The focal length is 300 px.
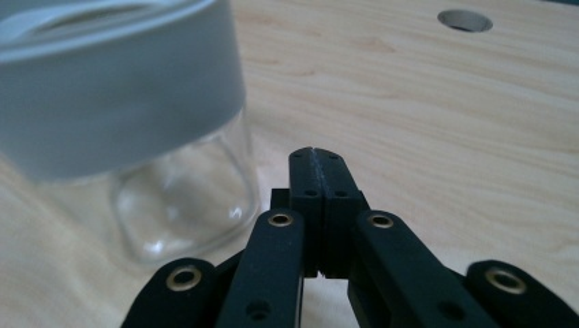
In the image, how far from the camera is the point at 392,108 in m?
0.205

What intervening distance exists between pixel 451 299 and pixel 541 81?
9.95 inches

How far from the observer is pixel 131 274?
0.135 metres

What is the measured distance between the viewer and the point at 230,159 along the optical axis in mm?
178

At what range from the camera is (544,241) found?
14.3 cm

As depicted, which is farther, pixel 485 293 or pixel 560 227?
pixel 560 227

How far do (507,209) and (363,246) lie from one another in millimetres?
130

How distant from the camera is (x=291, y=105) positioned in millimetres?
208

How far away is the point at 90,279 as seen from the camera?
13.4cm

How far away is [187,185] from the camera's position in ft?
0.547

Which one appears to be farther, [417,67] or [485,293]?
[417,67]

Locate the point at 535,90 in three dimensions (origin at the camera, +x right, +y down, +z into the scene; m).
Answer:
(0.180, -0.053, 0.215)

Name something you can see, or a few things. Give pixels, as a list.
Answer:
- jar [137,110]

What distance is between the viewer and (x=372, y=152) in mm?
179

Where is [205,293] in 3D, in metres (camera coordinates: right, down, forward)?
(-0.015, 0.024, 0.055)

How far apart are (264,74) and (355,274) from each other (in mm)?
188

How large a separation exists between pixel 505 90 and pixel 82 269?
0.936 ft

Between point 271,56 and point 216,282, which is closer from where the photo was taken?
point 216,282
